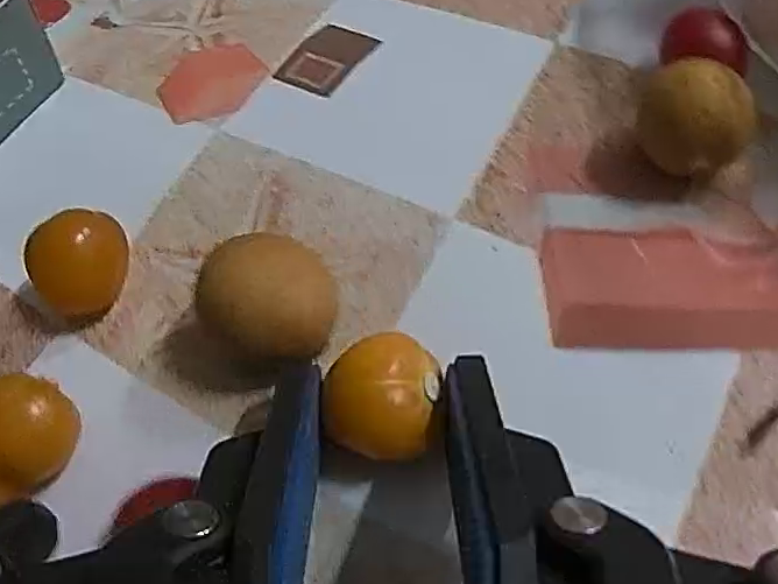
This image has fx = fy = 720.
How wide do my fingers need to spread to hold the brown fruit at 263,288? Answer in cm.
2.6
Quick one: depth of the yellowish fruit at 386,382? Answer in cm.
11.1
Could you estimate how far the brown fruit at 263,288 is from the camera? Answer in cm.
12.5
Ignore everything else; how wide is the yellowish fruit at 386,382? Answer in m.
0.018
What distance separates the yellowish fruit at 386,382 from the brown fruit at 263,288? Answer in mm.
29
